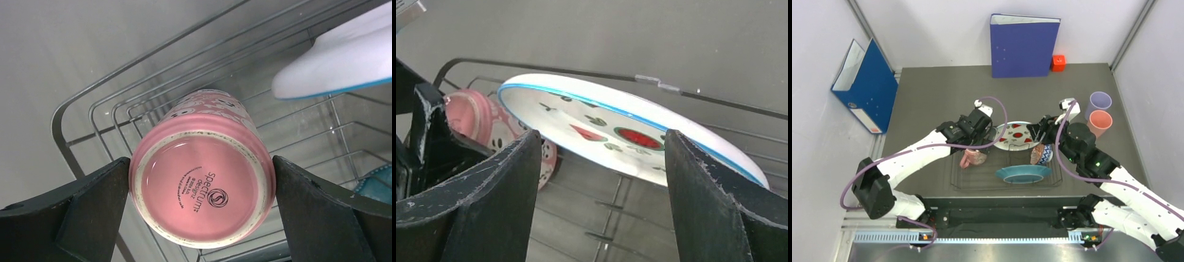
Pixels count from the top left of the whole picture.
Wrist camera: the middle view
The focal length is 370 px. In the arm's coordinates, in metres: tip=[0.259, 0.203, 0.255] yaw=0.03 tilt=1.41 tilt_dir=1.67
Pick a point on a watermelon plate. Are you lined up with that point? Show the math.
Watermelon plate: pixel (621, 128)
Going straight down, the gripper lands at: (708, 229)
Error right in the image ≈ -0.032 m
Error up in the image ≈ 0.052 m
Image right, in the arm's axes = (cos(yaw), sin(yaw)) = (cos(0.03), sin(0.03)) = (1.000, 0.030)
Image up, in the arm's axes = (-sin(yaw), cos(yaw)) = (-0.030, 1.000)
Move = error right × image right + error up × image up = -0.032 × (1.000, 0.030) + 0.052 × (-0.030, 1.000) = (-0.034, 0.051) m
Goal = tip + move = (0.259, 0.203) + (-0.034, 0.051) = (0.225, 0.254) m
Length of the move = √((-0.034)² + 0.051²) = 0.061 m
Lined up (within 0.02 m)? 0.061 ≥ 0.02, so no
